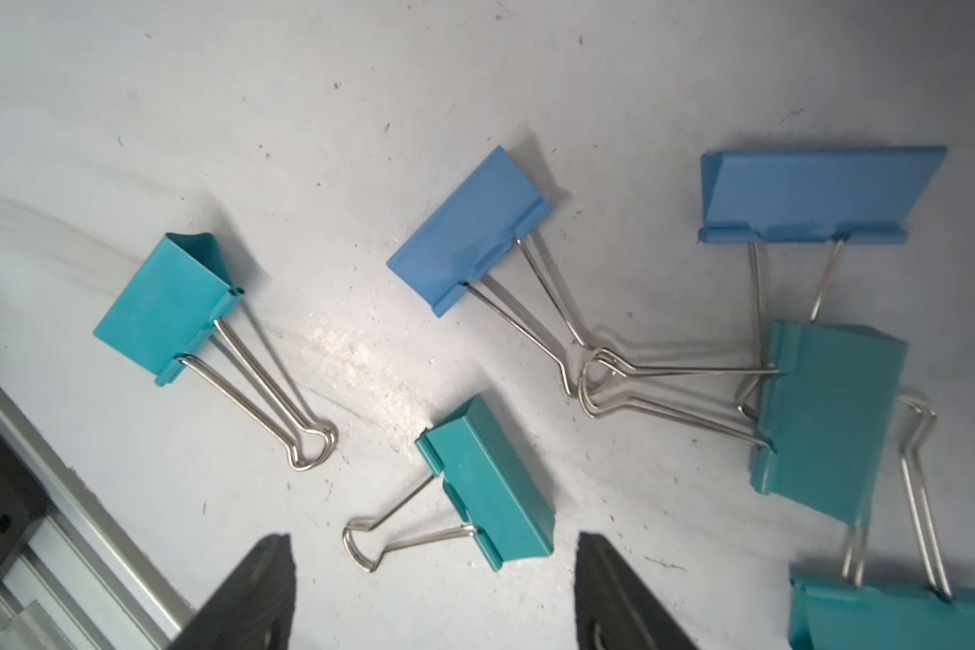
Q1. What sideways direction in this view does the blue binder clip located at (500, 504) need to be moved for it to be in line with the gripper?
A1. left

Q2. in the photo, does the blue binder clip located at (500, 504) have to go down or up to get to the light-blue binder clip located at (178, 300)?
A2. up

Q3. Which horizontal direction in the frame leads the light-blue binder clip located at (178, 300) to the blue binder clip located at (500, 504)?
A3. right

